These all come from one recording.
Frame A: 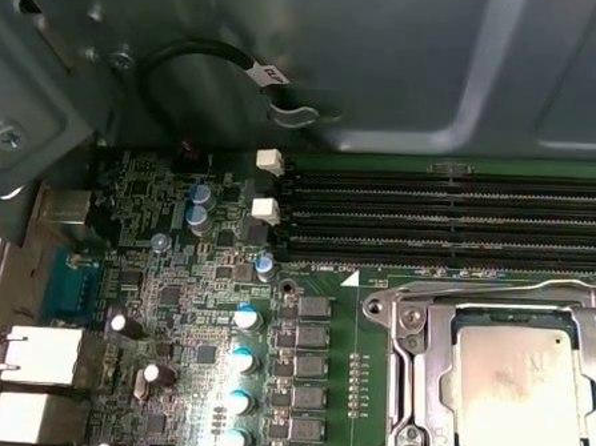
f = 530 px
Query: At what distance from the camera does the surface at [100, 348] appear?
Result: 17.6 cm
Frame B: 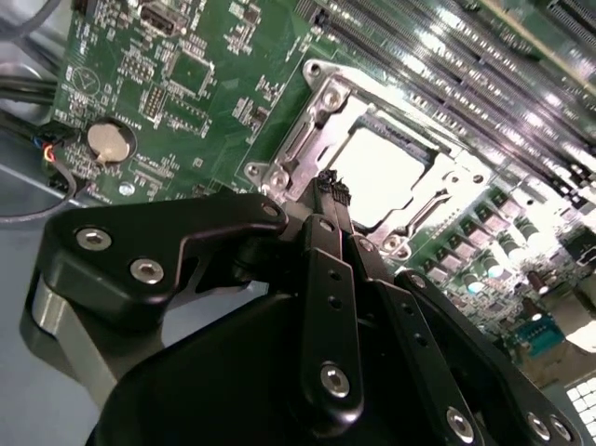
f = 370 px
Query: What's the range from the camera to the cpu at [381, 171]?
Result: 17.1 cm
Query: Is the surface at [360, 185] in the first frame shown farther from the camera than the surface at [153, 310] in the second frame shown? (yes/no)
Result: Yes
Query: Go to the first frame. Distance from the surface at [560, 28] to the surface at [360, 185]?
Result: 8.5 cm
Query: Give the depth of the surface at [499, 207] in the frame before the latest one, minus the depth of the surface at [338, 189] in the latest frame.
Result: 4.1 cm
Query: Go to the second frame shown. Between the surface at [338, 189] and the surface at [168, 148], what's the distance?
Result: 8.8 cm
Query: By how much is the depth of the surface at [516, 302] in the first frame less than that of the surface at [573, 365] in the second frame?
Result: 3.3 cm
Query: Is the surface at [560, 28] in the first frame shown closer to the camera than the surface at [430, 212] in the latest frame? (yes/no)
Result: Yes
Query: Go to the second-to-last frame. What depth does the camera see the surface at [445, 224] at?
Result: 19.2 cm
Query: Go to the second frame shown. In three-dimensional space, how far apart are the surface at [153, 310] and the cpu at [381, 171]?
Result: 12.9 cm
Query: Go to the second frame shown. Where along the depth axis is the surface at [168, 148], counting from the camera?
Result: 18.0 cm
